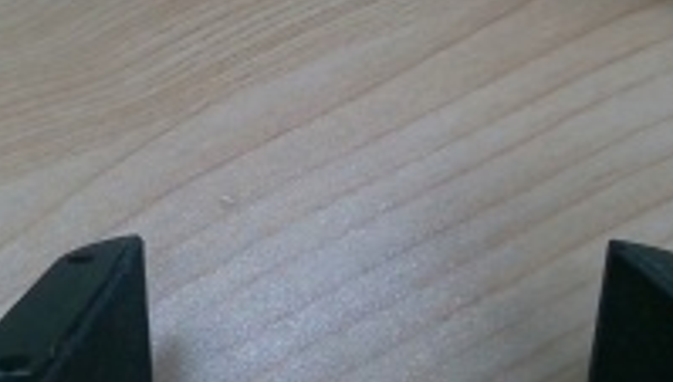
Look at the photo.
[request] Estimate the true distance between the point at (289, 99) and the point at (508, 157).
[reply] Around 4 cm.
[request] depth from camera for the point at (289, 99)
[reply] Around 13 cm.
[request] I need to know which of the point at (366, 15) and the point at (268, 353) is farther from the camera.
[reply] The point at (366, 15).
[request] Say the depth of the point at (82, 153).
[reply] Around 13 cm.
[request] Estimate the distance from the camera to the point at (279, 278).
[reply] Around 11 cm.
[request] What distance is there between the point at (82, 153) and the point at (268, 353)?
[reply] Around 5 cm.
